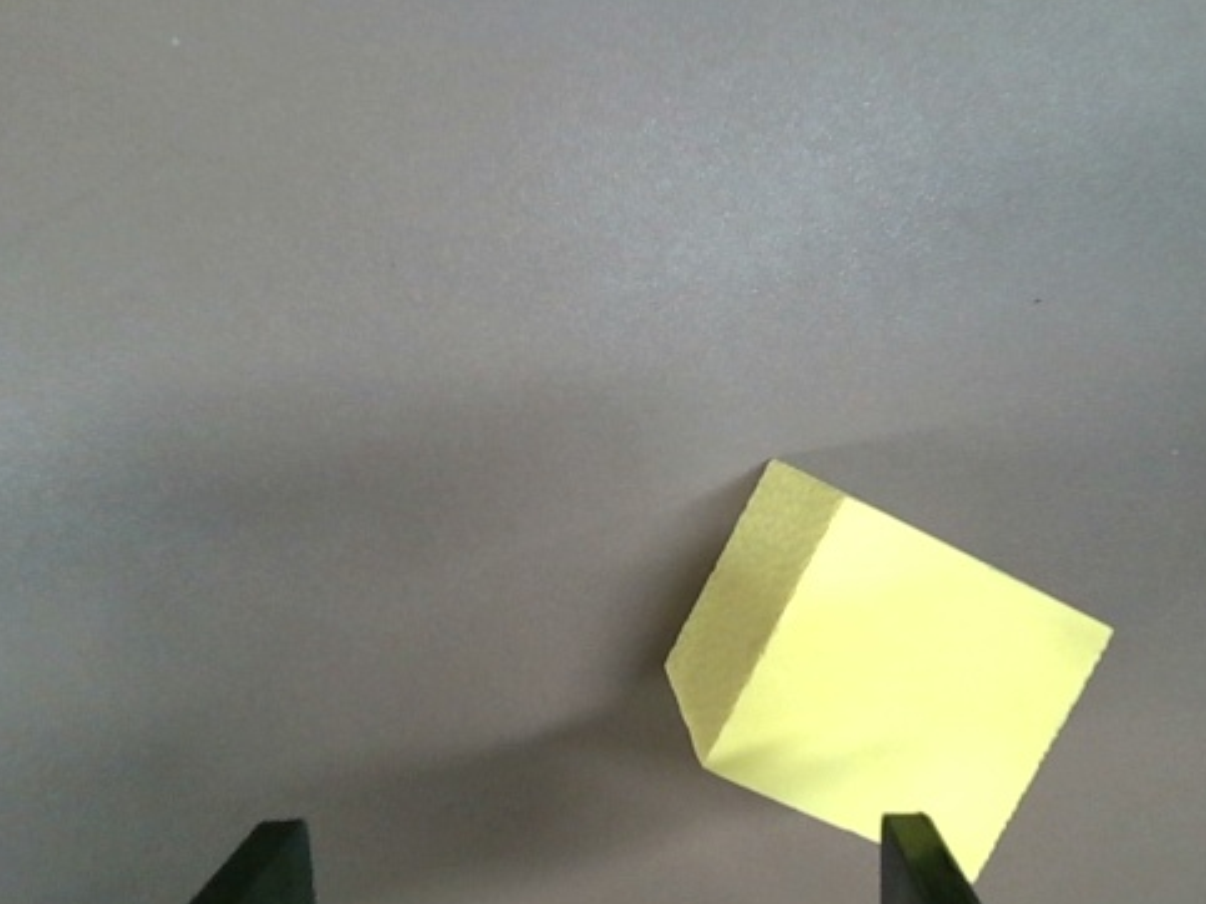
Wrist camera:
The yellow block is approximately 8.1 cm in width.
